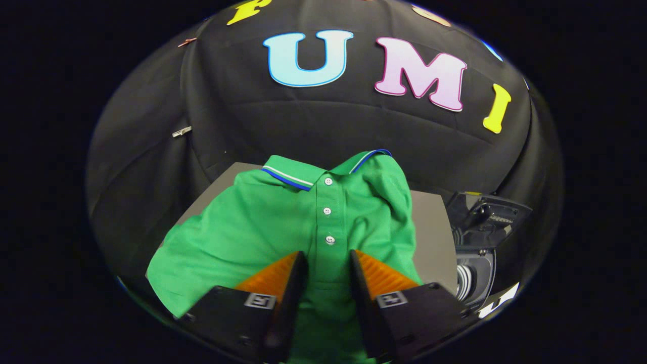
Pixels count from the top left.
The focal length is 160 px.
| camera depth of the surface at <379, 249> (mm) | 138 |
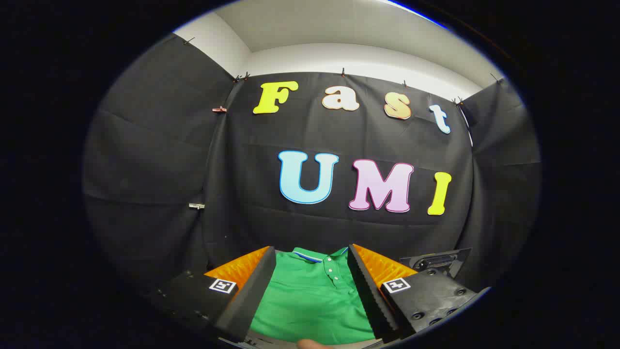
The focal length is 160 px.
| camera depth of the surface at <399, 81> (mm) | 905 |
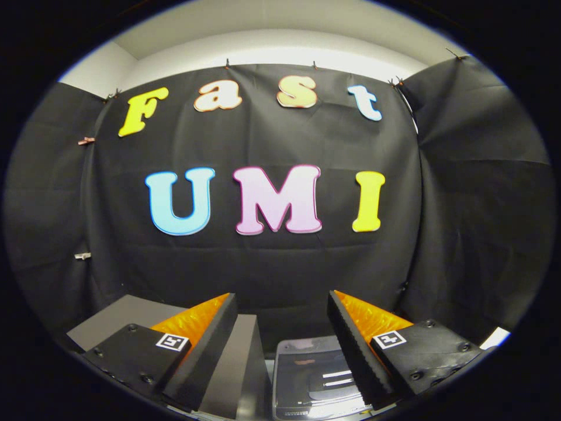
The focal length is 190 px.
| camera depth of the surface at <353, 157> (mm) | 797 |
